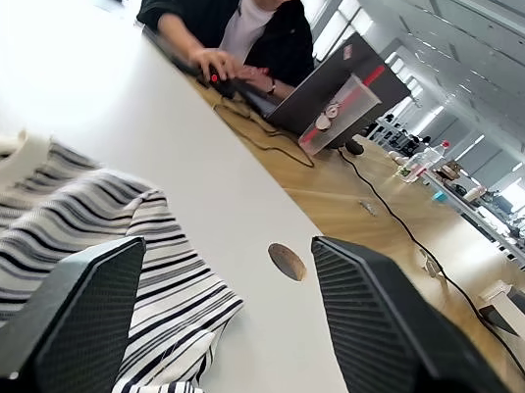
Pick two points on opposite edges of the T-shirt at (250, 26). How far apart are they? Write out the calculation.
Actual size ≈ 9.5 cm
Endpoints: (231, 16), (262, 33)
Size in pixels = √((262 - 231)² + (33 - 16)²) = 35 px
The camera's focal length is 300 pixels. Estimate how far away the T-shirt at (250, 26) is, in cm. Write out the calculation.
Depth = focal length · actual size / size in pixels = 300 · 9.5 / 35 = 81.4 cm
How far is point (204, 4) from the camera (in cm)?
78.4
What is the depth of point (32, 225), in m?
0.16
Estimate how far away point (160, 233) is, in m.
0.21
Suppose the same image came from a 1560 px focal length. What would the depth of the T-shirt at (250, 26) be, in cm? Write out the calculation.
Depth = focal length · actual size / size in pixels = 1560 · 9.5 / 35 = 423.4 cm
